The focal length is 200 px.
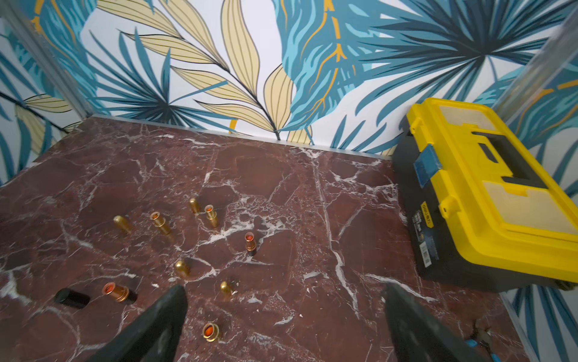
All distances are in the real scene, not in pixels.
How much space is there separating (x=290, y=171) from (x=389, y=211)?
0.26m

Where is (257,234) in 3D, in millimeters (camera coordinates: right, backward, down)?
(-56, -439, 113)

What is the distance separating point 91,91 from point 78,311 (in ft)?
2.01

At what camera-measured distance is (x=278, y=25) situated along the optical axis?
0.45 metres

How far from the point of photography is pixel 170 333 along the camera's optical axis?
0.276ft

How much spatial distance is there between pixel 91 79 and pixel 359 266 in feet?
2.90

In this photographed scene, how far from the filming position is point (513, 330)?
352 mm

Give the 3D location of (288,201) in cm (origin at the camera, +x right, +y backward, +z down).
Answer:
(1.2, -49.6, 5.2)

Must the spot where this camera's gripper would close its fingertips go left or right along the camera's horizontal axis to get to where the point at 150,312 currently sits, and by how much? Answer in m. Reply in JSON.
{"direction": "left", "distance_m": 0.050}

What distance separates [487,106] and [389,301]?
0.64 metres

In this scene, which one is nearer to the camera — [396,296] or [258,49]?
[396,296]

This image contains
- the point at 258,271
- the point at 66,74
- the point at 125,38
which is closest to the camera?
the point at 258,271

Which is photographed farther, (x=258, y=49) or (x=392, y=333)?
(x=258, y=49)

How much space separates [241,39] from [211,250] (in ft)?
1.47

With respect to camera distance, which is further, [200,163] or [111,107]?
[111,107]

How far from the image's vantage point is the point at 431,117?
42.7cm

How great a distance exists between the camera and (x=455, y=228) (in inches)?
12.06

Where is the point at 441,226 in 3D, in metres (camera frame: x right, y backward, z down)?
(0.264, -0.340, 0.074)

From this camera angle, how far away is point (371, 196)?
0.52 m

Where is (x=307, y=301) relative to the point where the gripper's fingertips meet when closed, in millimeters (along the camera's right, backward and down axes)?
(42, -270, 155)

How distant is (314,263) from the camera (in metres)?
0.41

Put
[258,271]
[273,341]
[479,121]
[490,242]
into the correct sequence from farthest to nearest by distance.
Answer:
[479,121] > [258,271] > [273,341] > [490,242]

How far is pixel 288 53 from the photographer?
0.48m

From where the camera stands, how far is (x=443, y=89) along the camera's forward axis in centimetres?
48.9

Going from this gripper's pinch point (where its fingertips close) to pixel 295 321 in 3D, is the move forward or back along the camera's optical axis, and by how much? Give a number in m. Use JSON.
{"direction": "forward", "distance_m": 0.251}

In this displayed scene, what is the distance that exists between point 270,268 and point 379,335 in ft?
0.69

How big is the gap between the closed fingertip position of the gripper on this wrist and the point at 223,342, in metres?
0.31
